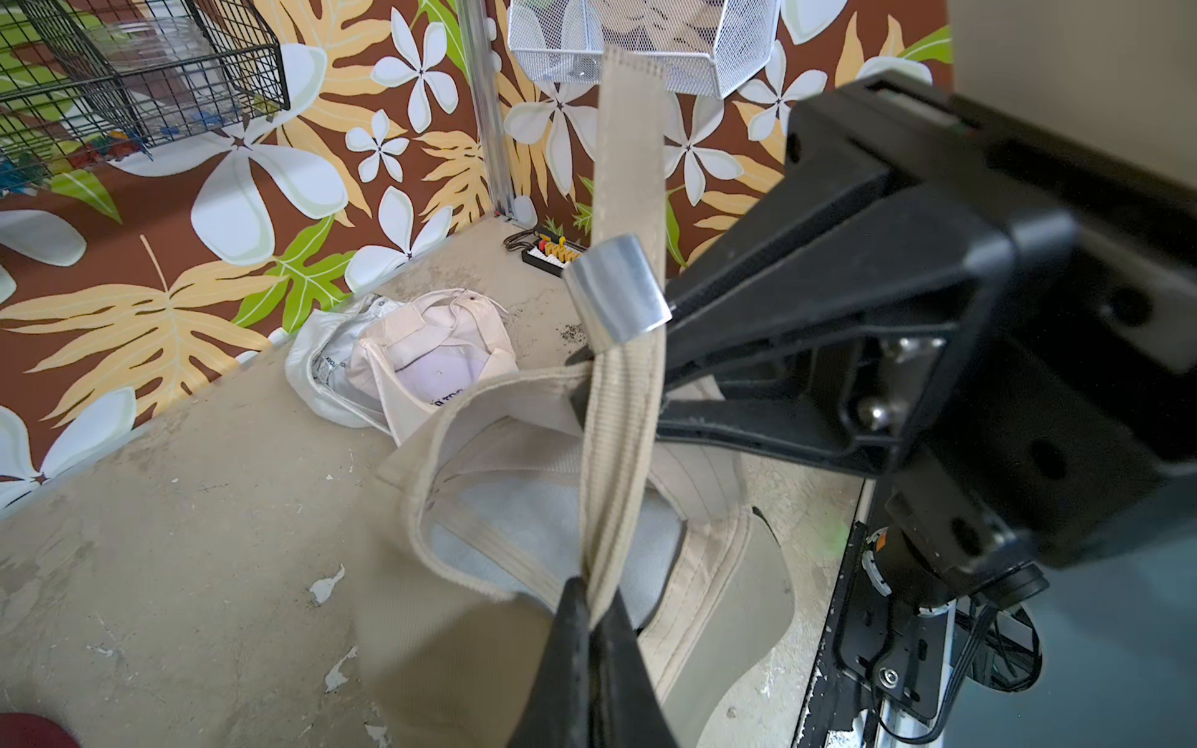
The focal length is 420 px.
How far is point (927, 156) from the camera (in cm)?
7.8
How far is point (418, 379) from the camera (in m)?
0.527
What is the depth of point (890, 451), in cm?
9.7
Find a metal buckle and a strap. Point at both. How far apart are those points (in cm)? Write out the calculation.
Metal buckle: at (618, 291), depth ≈ 8.8 cm
Strap: at (621, 420), depth ≈ 8.7 cm
Difference in the image plane ≈ 2.5 cm
Depth difference = 8.8 - 8.7 = 0.1 cm
Distance = √(difference in the image plane² + depth difference²) = √(2.5² + 0.1²) = 2.5 cm
